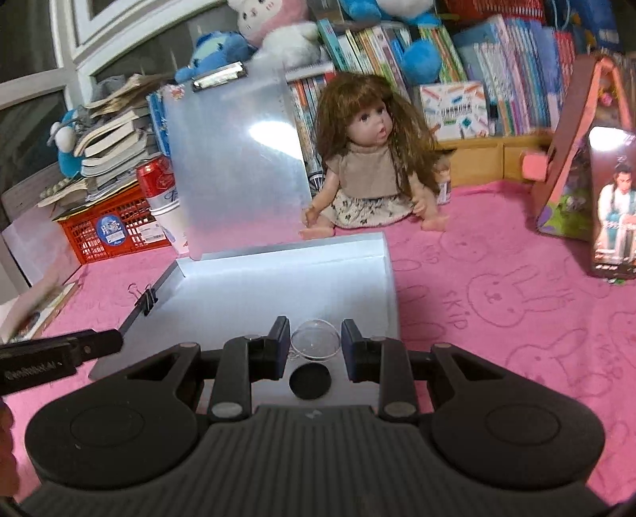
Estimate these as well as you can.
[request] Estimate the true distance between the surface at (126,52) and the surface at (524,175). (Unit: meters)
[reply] approximately 0.969 meters
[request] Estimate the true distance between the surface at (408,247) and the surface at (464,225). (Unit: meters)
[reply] approximately 0.098 meters
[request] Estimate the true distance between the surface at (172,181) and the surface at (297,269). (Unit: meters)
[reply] approximately 0.277 meters
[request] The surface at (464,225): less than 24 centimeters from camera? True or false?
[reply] false
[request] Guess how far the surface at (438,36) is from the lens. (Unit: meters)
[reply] approximately 0.396 meters
